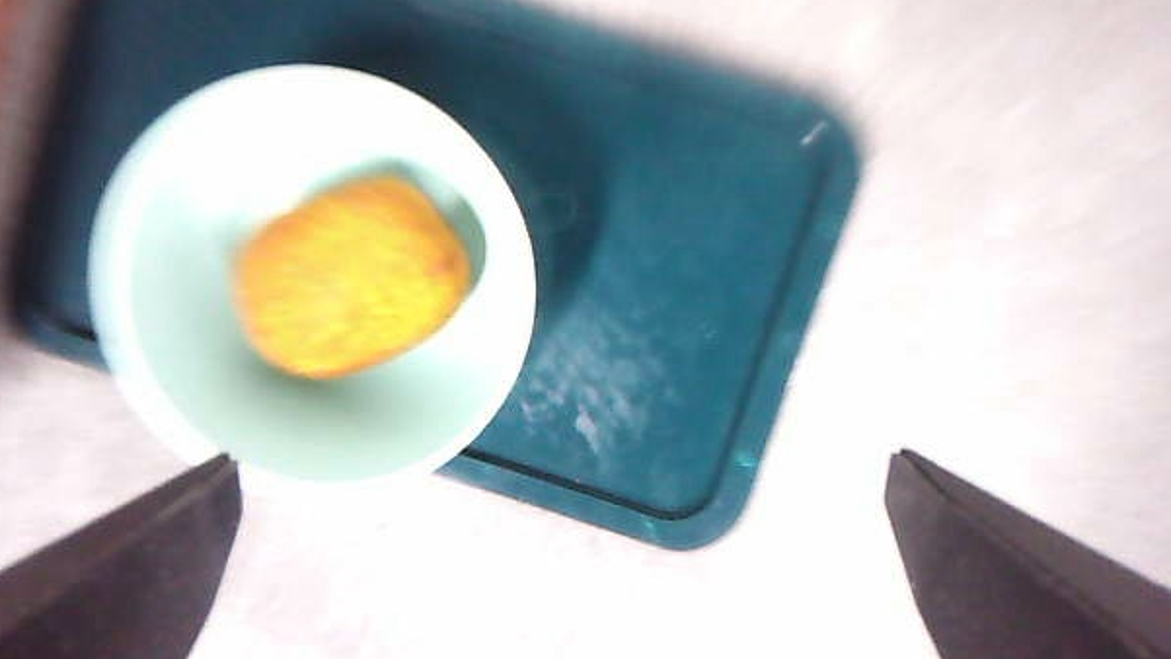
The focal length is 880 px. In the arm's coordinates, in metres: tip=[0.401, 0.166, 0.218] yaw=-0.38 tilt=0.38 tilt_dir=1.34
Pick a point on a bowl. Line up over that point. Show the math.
Bowl: pixel (271, 135)
Going straight down, the gripper lands at: (591, 357)
Offset right in the picture: about -0.094 m
Offset up in the picture: about 0.067 m
Picture right, in the arm's axes = (cos(yaw), sin(yaw)) = (cos(-0.38), sin(-0.38)) = (0.929, -0.371)
Picture up, in the arm's axes = (-sin(yaw), cos(yaw)) = (0.371, 0.929)
Move = offset right * picture right + offset up * picture up = -0.094 * (0.929, -0.371) + 0.067 * (0.371, 0.929) = (-0.062, 0.097) m
Target = tip + move = (0.401, 0.166) + (-0.062, 0.097) = (0.339, 0.263) m
Length of the move = sqrt((-0.062)^2 + 0.097^2) = 0.115 m
Lined up before moving (within 0.02 m)? 0.115 >= 0.02, so no
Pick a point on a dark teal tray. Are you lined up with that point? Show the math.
Dark teal tray: pixel (684, 188)
Going straight down, the gripper lands at: (591, 357)
Offset right in the picture: about 0.030 m
Offset up in the picture: about 0.057 m
Picture right, in the arm's axes = (cos(yaw), sin(yaw)) = (cos(-0.38), sin(-0.38)) = (0.929, -0.371)
Picture up, in the arm's axes = (-sin(yaw), cos(yaw)) = (0.371, 0.929)
Move = offset right * picture right + offset up * picture up = 0.030 * (0.929, -0.371) + 0.057 * (0.371, 0.929) = (0.049, 0.042) m
Target = tip + move = (0.401, 0.166) + (0.049, 0.042) = (0.450, 0.208) m
Length of the move = sqrt(0.049^2 + 0.042^2) = 0.065 m
Lined up (within 0.02 m)? 0.065 >= 0.02, so no
